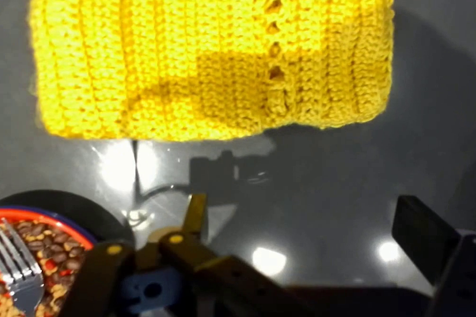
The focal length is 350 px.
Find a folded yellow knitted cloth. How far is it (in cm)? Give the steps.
Location: (210, 71)
Edge pixels: (35, 70), (391, 70)
Size in pixels = 391 - 35 = 356 px
Real size ≈ 26.5 cm
Depth = focal length × real size / size in pixels = 350 × 26.5 / 356 = 26.1 cm
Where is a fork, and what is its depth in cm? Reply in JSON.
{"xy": [25, 290], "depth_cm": 25.5}
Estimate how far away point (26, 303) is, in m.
0.255
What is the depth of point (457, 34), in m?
0.310
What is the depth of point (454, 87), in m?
0.314
